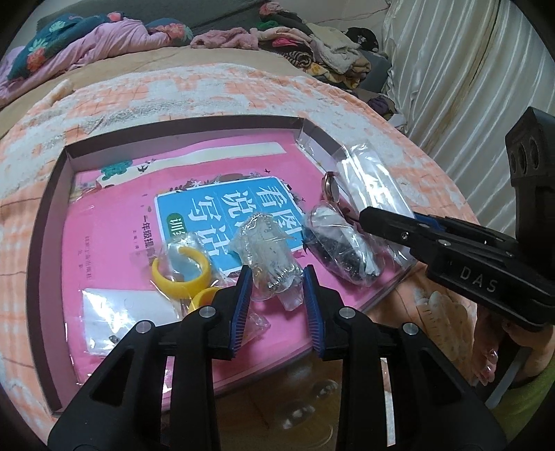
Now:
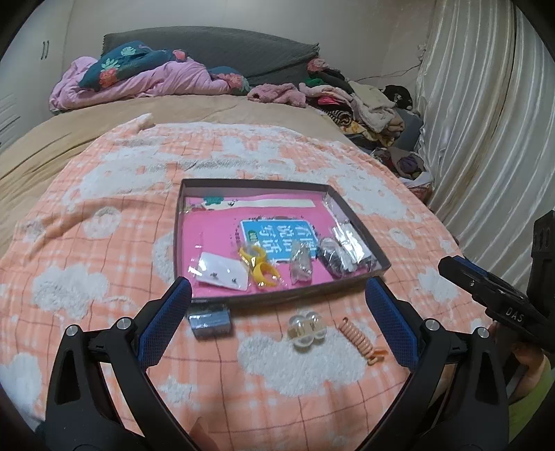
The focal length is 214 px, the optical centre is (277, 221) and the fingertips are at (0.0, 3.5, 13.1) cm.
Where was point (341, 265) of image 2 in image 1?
[362, 266]
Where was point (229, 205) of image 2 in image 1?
[139, 171]
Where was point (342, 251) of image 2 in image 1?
[357, 235]
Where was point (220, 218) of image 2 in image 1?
[122, 198]
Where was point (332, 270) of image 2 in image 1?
[341, 273]
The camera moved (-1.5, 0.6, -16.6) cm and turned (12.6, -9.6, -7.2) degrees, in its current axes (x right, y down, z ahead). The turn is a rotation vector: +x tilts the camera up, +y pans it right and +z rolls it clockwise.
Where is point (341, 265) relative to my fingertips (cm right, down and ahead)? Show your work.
Match in image 1: (362, 266)
Lens distortion: small
Without the rotation = (362, 266) rotated by (-12.6, 9.6, 7.2) degrees = (406, 340)
Disparity in y = 340 − 265 = 75 px
Pixels from centre = 340 − 221 = 119 px
Depth = (focal length × move down − pixels from centre × move ahead) ÷ disparity = (214 × 0.6 − 119 × (-16.6)) ÷ 75 = (128.4 − (-1975.4)) ÷ 75 = 2103.8 ÷ 75 = 28.1 cm
Right of the camera ≈ 8.9 cm
Down from the camera ≈ 6.1 cm
Offset = (right, down, depth) − fingertips = (8.9, 6.1, 28.1) − (0.0, 3.5, 13.1) = (8.9, 2.6, 15.0) cm
Between the fingers? no
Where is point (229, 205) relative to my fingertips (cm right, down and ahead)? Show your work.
Match in image 1: (139, 171)
Lens distortion: too large to triangulate
Depth by eye ≈ 37.0 cm
Right of the camera = (x − centre x) × depth ÷ focal length = (229 − 277) × 37.0 ÷ 214 = -8.3 cm
Down from the camera = (y − centre y) × depth ÷ focal length = (205 − 221) × 37.0 ÷ 214 = -2.8 cm
Offset = (right, down, depth) − fingertips = (-8.3, -2.8, 37.0) − (0.0, 3.5, 13.1) = (-8.3, -6.3, 23.9) cm
Between the fingers? no
